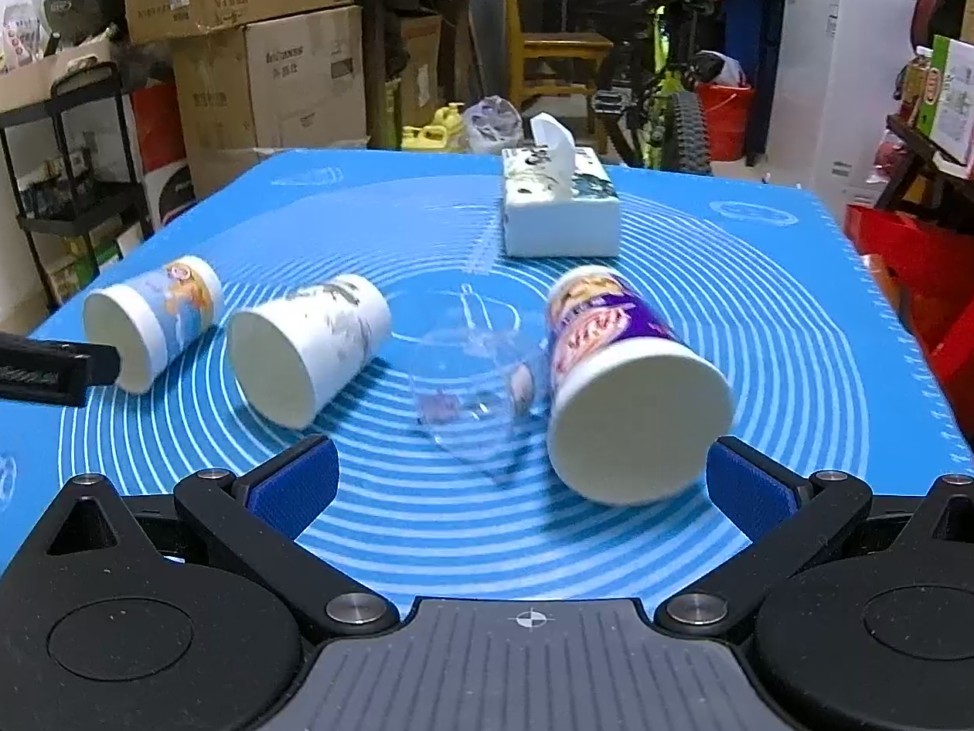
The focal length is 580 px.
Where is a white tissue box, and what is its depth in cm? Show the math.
Pixel: (547, 220)
Edge pixels: (503, 201), (618, 201)
Span in pixels = 618 - 503 = 115 px
Actual span ≈ 8.7 cm
Distance from the camera = focal length · actual span / span in pixels = 580 · 8.7 / 115 = 43.9 cm
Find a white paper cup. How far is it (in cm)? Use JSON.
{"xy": [294, 349], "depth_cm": 26.0}
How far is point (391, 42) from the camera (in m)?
1.403
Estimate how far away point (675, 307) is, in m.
0.402
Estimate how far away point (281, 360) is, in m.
0.267
